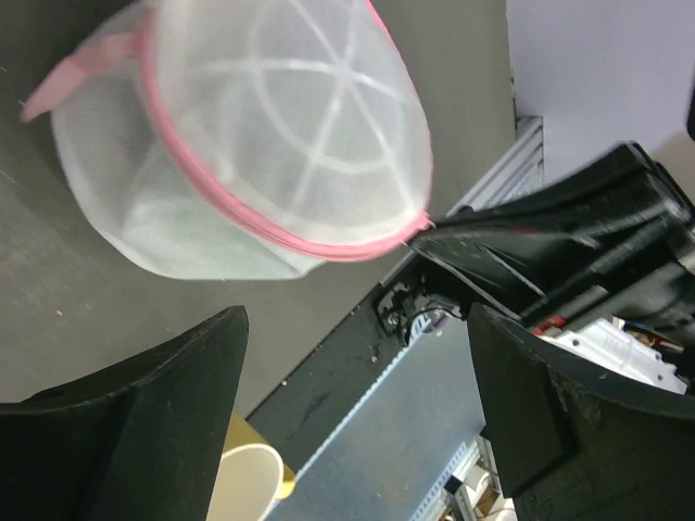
Operator: Report the depth value at the bag located at [273, 142]. (in inches)
Robot: 7.1
Operator: Report the depth value at the point at [235, 64]. (in inches)
Robot: 6.9
Operator: Report the depth value at the point at [251, 410]. (in inches)
Robot: 15.7
Operator: Report the depth value at the point at [375, 211]. (in inches)
Robot: 8.0
Operator: Report the depth value at the point at [531, 443]. (in inches)
Robot: 3.7
Operator: Report the depth value at the point at [653, 401]. (in inches)
Robot: 2.6
Operator: I need to know which of the point at [192, 68] and the point at [543, 393] is farther from the camera.
Robot: point at [192, 68]
Operator: Please compute the straight-line distance between the bag located at [273, 142] and the point at [235, 64]. (in inches)
Robot: 1.4
